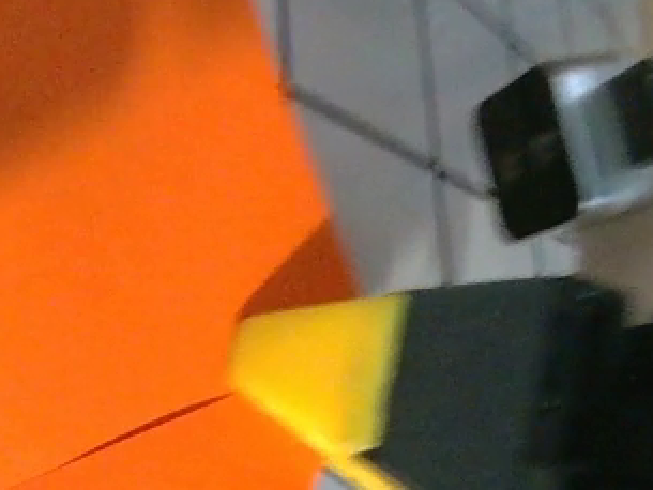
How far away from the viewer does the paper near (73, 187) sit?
182 millimetres
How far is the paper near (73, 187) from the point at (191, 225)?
34 millimetres
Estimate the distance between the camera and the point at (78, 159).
184 millimetres
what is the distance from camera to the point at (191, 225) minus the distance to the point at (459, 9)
-201 millimetres
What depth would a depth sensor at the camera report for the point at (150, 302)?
192 millimetres
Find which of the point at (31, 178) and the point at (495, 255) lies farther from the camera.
The point at (495, 255)
